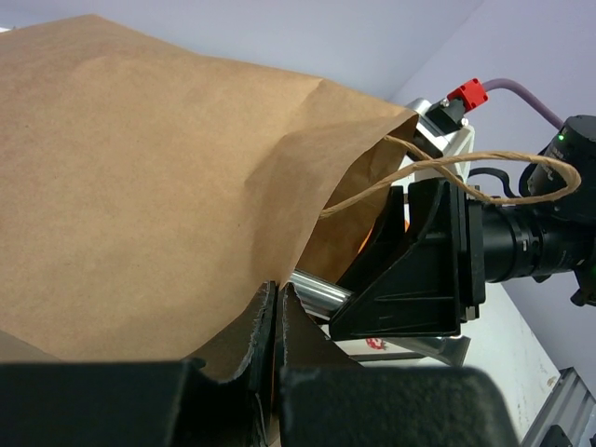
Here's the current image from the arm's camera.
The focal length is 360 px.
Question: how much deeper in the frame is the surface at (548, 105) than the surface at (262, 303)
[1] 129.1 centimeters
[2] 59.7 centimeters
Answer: [2]

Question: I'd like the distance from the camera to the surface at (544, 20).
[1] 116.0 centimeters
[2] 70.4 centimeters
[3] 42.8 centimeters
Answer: [2]

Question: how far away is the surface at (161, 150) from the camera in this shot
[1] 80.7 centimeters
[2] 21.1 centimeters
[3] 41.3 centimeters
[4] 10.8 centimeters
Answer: [2]

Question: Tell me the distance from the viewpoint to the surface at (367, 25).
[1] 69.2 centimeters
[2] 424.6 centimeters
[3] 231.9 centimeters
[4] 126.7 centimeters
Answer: [1]

